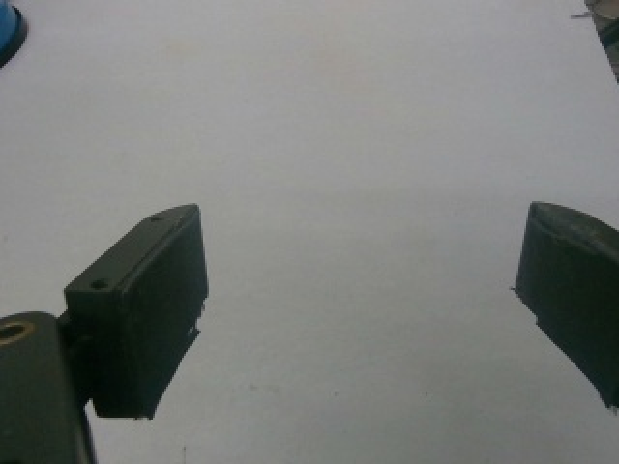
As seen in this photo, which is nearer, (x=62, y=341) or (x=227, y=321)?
(x=62, y=341)

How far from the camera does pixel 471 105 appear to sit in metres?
0.205

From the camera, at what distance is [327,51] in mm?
251

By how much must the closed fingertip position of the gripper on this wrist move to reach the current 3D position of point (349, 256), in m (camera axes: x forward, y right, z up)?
(0.055, 0.001, -0.003)

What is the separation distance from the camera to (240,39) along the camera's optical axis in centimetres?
27.2

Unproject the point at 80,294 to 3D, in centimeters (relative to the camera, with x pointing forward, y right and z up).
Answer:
(6.7, -3.6, -1.0)

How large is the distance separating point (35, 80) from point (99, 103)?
65 mm

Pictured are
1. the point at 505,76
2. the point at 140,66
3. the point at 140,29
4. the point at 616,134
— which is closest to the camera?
the point at 616,134

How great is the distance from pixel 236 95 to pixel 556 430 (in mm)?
213

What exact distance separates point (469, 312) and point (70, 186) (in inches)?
7.74

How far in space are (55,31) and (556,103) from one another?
343mm

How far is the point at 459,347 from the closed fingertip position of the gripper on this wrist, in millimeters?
56

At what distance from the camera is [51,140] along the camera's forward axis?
243 millimetres

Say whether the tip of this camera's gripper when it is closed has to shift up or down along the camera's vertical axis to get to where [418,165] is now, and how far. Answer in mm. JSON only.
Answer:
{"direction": "up", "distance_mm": 37}

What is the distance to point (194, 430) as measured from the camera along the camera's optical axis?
139 millimetres

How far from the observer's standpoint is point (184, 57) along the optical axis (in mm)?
271

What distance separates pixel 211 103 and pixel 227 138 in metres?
0.033

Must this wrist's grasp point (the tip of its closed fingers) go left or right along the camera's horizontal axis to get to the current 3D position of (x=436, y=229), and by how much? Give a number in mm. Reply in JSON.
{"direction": "right", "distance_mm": 36}

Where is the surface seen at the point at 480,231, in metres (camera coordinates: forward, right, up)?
(0.163, 0.068, 0.000)

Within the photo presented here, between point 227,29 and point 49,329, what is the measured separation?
0.862 feet

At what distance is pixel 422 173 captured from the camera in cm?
18.5

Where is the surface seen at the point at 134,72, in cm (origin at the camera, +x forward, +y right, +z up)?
(26.9, -10.9, 10.0)

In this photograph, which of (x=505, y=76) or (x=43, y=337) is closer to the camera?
(x=43, y=337)

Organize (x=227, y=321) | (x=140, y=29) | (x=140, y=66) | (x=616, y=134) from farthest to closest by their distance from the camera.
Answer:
1. (x=140, y=29)
2. (x=140, y=66)
3. (x=616, y=134)
4. (x=227, y=321)

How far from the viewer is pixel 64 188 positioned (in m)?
0.217

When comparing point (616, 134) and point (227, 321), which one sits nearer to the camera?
point (227, 321)

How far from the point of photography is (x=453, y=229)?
166mm
